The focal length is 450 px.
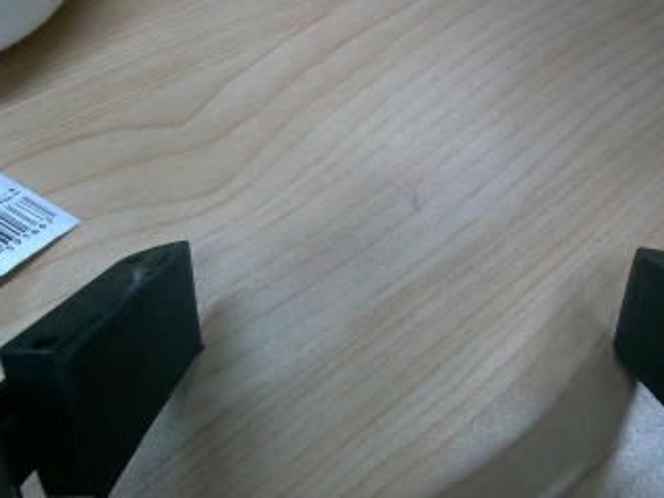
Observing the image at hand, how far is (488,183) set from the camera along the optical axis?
0.112 metres

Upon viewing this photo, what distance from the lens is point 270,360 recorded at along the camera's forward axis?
0.097 m

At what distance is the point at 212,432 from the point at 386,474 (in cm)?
3.5

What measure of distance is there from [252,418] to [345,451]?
0.020 meters

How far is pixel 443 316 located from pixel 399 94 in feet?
0.214

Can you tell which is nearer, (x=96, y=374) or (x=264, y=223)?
(x=96, y=374)

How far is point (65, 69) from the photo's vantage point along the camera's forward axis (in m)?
0.137

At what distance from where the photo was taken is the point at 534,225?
0.106m

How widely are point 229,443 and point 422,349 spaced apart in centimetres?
4.3

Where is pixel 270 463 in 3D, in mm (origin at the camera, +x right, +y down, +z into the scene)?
(-12, 42, 88)

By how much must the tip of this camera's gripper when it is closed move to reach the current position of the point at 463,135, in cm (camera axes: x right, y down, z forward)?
(1.7, -3.8, 0.6)

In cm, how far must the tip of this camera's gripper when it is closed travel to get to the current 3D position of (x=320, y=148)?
4.1

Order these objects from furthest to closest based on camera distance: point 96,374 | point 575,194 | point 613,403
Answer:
point 575,194 > point 613,403 > point 96,374

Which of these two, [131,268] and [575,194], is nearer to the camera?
[131,268]

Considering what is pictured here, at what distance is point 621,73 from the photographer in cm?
12.6

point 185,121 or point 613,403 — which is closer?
point 613,403

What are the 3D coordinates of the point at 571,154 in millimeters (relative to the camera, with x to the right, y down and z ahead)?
(64, -25, 114)

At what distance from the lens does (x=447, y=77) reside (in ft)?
0.421

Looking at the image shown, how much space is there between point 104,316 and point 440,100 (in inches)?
3.94

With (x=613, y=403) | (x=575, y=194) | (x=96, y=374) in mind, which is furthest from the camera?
(x=575, y=194)

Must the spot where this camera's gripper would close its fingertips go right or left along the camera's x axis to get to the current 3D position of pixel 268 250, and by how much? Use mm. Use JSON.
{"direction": "left", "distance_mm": 33}

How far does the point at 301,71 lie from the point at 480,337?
0.089 m

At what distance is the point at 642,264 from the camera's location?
0.076 meters

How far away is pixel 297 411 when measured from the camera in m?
0.092

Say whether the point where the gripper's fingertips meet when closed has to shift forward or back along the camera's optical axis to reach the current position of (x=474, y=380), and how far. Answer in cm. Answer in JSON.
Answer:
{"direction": "back", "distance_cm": 2.1}

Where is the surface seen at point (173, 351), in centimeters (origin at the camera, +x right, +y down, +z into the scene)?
(-2.7, 1.8, 8.0)

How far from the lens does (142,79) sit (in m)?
0.134
